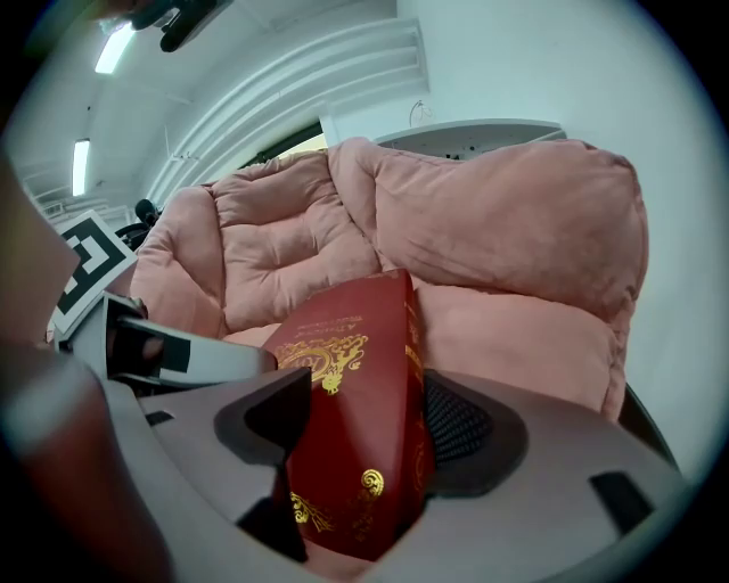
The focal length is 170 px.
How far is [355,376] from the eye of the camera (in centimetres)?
9.6

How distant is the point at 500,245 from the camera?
0.129 meters

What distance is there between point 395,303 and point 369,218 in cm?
29.9

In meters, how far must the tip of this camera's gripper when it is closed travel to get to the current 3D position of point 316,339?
0.040

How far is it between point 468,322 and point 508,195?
119mm

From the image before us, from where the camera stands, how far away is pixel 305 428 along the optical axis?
0.075 meters

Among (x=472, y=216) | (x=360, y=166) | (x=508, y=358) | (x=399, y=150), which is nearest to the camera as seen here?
(x=508, y=358)

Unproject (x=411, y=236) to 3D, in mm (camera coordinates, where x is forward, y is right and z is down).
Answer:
(241, 67, -74)

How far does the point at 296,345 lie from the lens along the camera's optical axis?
5.11 inches

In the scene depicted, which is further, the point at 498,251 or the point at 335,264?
the point at 335,264

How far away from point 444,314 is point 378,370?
0.338ft

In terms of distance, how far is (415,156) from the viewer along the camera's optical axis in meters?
0.278

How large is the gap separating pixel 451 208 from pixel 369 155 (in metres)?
0.282

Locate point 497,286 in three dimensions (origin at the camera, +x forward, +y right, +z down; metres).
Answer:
(0.146, 0.130, 0.000)

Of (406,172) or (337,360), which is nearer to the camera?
(337,360)

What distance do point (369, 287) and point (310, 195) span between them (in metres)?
0.403

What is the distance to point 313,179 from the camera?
0.435m

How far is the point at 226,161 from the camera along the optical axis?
1481 millimetres

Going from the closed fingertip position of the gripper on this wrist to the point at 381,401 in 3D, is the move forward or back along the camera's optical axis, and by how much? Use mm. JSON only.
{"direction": "back", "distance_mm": 29}

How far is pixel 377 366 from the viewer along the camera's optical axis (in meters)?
0.097

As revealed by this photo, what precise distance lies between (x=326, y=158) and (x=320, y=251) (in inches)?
13.43

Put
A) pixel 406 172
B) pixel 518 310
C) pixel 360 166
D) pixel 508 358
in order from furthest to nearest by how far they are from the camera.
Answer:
pixel 360 166 → pixel 406 172 → pixel 518 310 → pixel 508 358

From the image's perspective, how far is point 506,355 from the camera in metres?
0.092

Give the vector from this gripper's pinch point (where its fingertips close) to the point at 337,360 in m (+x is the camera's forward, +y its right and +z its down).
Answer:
(0.002, -0.012, -0.004)

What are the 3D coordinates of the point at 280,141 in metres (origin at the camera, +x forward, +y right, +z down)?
(1.537, -0.999, -1.703)

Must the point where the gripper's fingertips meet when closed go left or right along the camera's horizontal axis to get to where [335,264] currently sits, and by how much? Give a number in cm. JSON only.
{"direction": "left", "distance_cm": 5.8}

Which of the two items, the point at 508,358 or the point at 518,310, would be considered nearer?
the point at 508,358
